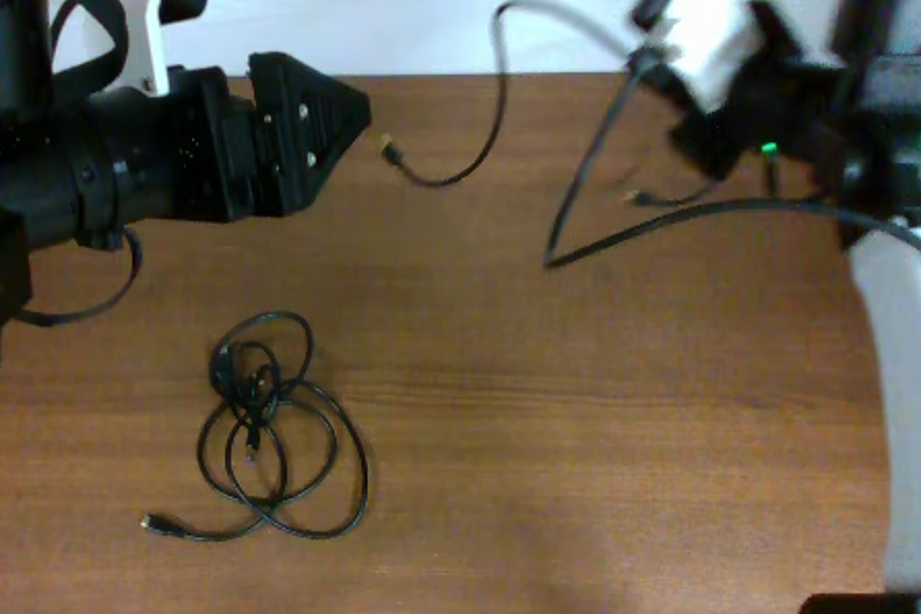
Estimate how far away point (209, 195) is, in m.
0.415
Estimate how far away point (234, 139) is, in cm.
51.7
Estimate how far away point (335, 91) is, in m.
0.438
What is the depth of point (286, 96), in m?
0.400
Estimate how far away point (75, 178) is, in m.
0.382
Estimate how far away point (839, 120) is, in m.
0.498
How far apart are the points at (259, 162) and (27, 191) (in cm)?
10.1
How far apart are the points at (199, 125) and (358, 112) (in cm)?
8.8
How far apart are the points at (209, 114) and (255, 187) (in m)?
0.041
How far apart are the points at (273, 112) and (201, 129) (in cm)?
3.2
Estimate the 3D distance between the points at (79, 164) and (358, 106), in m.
0.142
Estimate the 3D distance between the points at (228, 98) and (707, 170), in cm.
36.7
